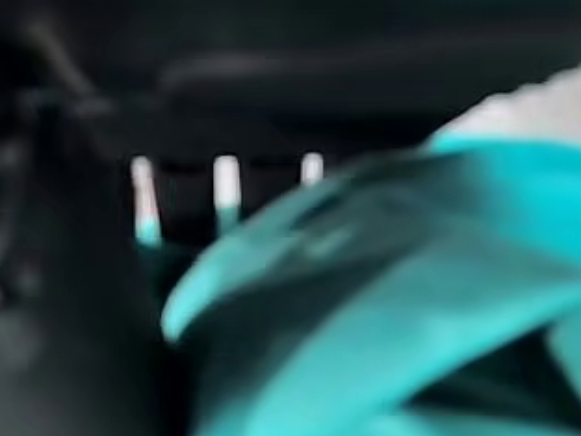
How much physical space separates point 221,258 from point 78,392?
0.03 meters

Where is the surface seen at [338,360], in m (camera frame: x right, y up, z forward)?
(0.006, -0.018, 0.071)

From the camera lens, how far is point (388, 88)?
65 mm

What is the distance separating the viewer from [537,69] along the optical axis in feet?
0.21

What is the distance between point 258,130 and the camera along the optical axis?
0.07m

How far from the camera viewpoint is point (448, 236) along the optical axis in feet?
0.25

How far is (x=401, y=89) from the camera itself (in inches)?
2.57

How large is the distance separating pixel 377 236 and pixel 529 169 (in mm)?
30

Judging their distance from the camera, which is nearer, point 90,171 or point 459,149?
point 90,171

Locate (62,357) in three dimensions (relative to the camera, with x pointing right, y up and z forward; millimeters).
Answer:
(-26, -16, 62)

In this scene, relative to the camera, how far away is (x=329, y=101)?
6.7cm

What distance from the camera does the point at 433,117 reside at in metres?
0.07

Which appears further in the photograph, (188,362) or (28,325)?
(188,362)

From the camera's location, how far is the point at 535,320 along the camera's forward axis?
7.3 centimetres

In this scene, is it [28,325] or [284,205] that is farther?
[284,205]

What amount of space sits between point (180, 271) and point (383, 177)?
0.04 meters

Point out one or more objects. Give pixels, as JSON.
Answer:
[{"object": "teal cloth", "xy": [414, 435]}]

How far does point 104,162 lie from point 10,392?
0.03 metres
